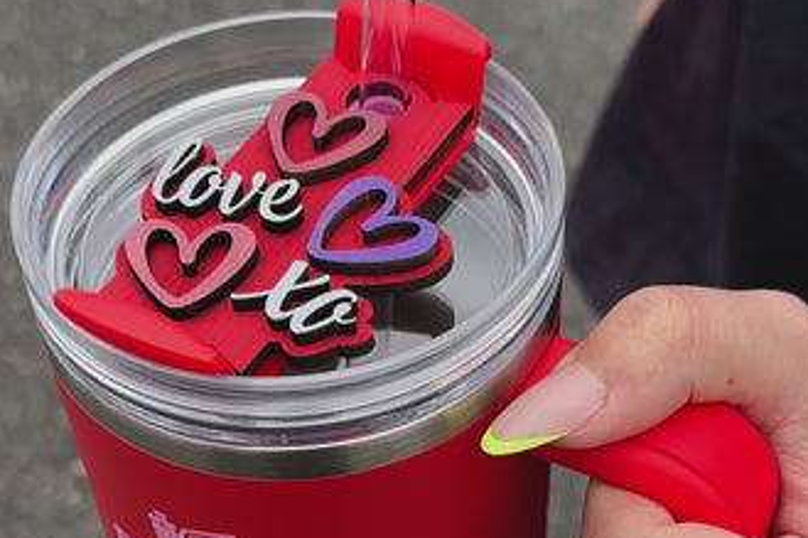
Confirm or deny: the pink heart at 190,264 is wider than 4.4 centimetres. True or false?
false
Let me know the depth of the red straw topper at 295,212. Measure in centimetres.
34.7
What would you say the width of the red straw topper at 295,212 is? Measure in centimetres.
4.5
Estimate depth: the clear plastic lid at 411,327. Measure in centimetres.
35.8
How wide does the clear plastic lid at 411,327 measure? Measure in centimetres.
10.3
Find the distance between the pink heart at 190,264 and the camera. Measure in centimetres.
34.2
